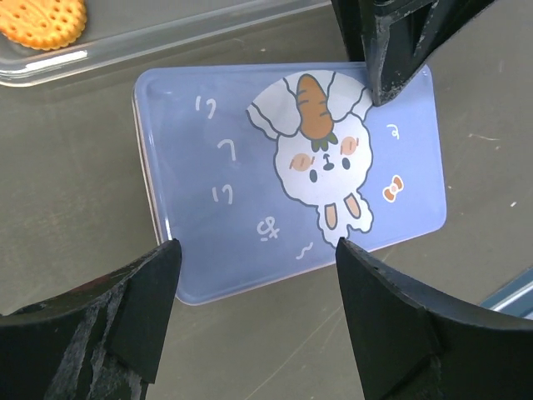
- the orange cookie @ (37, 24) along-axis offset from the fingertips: 4.0 inches
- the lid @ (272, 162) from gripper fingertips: 2.1 inches
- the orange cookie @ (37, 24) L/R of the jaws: Left
